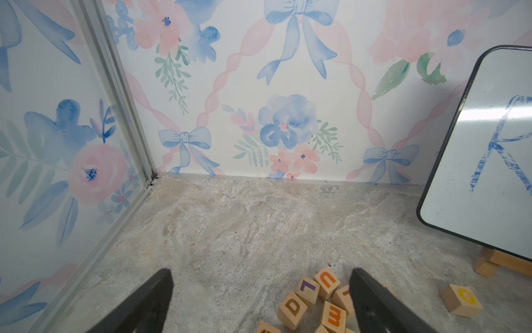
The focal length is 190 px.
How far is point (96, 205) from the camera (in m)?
0.403
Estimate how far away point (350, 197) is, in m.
0.485
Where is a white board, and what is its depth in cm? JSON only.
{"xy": [475, 202], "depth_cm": 32.6}
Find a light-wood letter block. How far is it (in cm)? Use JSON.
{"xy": [329, 282], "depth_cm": 28.8}
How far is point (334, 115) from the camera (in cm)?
46.5
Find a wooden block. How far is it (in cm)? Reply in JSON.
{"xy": [460, 301], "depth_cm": 27.4}
